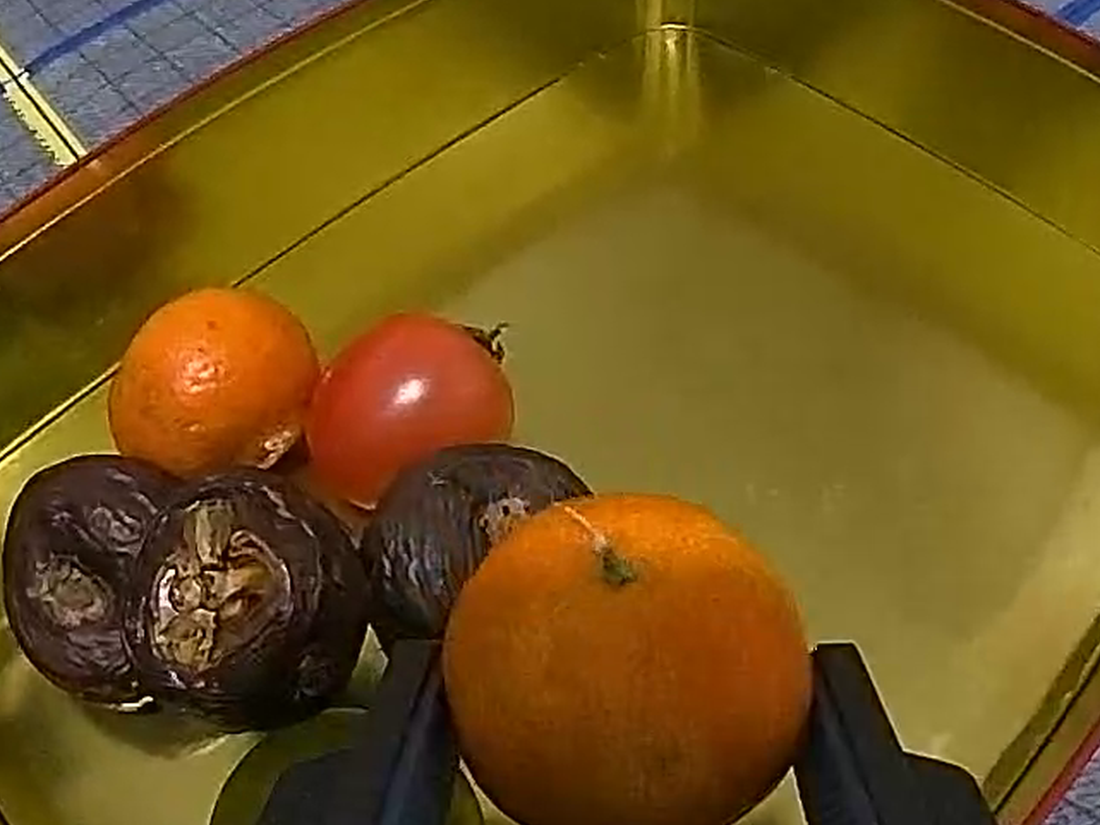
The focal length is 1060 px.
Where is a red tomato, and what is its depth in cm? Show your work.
Pixel: (412, 386)
Edge pixels: (310, 448), (499, 350)
Size in pixels = sqrt((499 - 310)^2 + (448 - 350)^2) = 213 px
True size ≈ 3.4 cm
Depth = focal length * true size / size in pixels = 1060 * 3.4 / 213 = 16.9 cm
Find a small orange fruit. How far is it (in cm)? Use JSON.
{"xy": [220, 371], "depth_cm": 15.5}
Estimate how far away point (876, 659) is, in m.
0.16
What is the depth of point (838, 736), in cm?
9.7
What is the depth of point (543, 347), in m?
0.20
